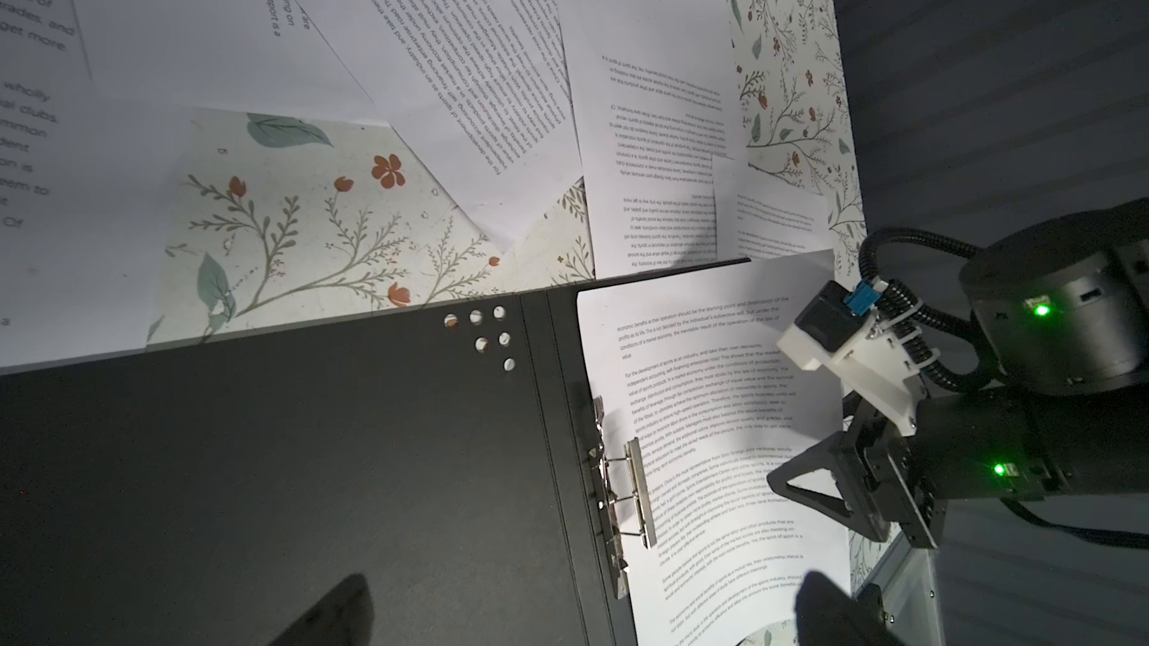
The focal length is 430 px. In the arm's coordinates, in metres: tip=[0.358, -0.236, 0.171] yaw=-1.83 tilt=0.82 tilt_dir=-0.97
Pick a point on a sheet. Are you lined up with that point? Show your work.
Sheet: pixel (73, 156)
Spot straight below the gripper: (402, 491)
Error right in the picture ~ -0.122 m
Error up in the picture ~ 0.126 m
Picture right, in the arm's axes = (cos(yaw), sin(yaw)) = (cos(-1.83), sin(-1.83)) = (-0.256, -0.967)
Picture up, in the arm's axes = (-sin(yaw), cos(yaw)) = (0.967, -0.256)
Move = error right * picture right + error up * picture up = -0.122 * (-0.256, -0.967) + 0.126 * (0.967, -0.256) = (0.153, 0.086) m
New position = tip + move = (0.358, -0.236) + (0.153, 0.086) = (0.511, -0.150) m
Distance to move = sqrt(0.153**2 + 0.086**2) = 0.176 m
Lined up (within 0.02 m)? 0.176 >= 0.02, so no
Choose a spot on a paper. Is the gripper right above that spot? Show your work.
Paper: pixel (690, 374)
Spot straight below the gripper: (402, 491)
Error right in the picture ~ 0.222 m
Error up in the picture ~ 0.065 m
Picture right, in the arm's axes = (cos(yaw), sin(yaw)) = (cos(-1.83), sin(-1.83)) = (-0.256, -0.967)
Picture up, in the arm's axes = (-sin(yaw), cos(yaw)) = (0.967, -0.256)
Move = error right * picture right + error up * picture up = 0.222 * (-0.256, -0.967) + 0.065 * (0.967, -0.256) = (0.006, -0.231) m
New position = tip + move = (0.358, -0.236) + (0.006, -0.231) = (0.364, -0.467) m
Distance to move = sqrt(0.006**2 + (-0.231)**2) = 0.231 m
Lined up (within 0.02 m)? 0.231 >= 0.02, so no
